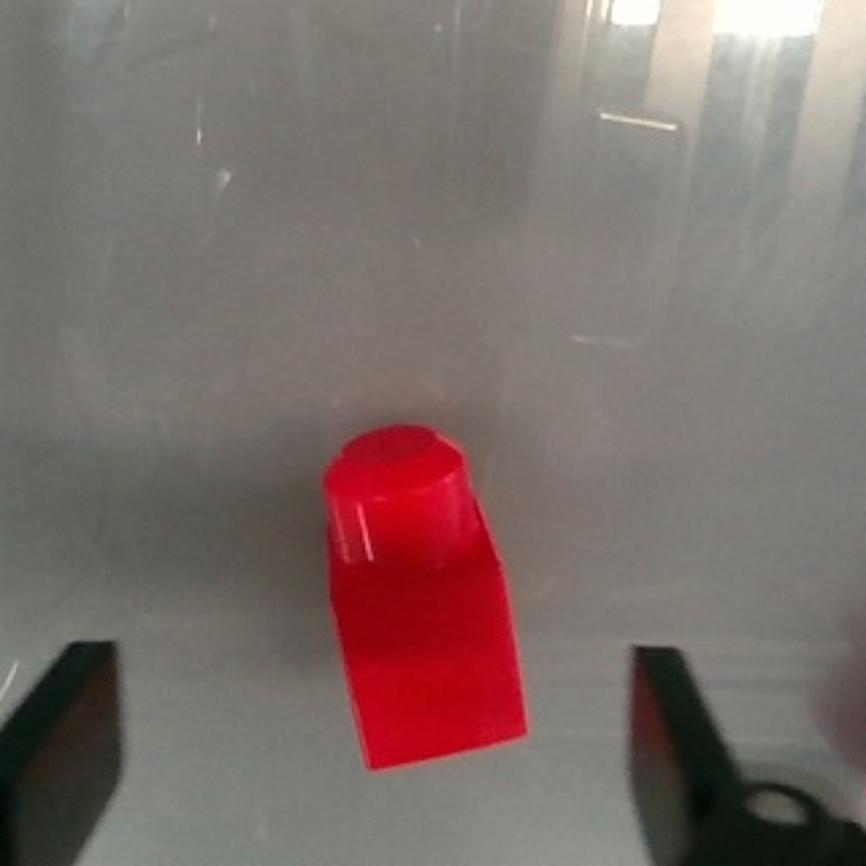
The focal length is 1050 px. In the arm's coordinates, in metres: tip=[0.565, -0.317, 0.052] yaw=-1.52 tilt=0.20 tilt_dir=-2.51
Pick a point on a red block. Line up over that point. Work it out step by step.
Red block: pixel (420, 602)
Spot straight below the gripper: (367, 660)
Offset right in the image: about 0.009 m
Offset up in the image: about 0.009 m
Image right, in the arm's axes = (cos(yaw), sin(yaw)) = (cos(-1.52), sin(-1.52)) = (0.051, -0.999)
Image up, in the arm's axes = (-sin(yaw), cos(yaw)) = (0.999, 0.051)
Move = offset right * image right + offset up * image up = 0.009 * (0.051, -0.999) + 0.009 * (0.999, 0.051) = (0.009, -0.009) m
New position = tip + move = (0.565, -0.317) + (0.009, -0.009) = (0.574, -0.326) m
Length of the move = sqrt(0.009^2 + (-0.009)^2) = 0.013 m
Lined up before moving (within 0.02 m)? 0.013 < 0.02, so yes
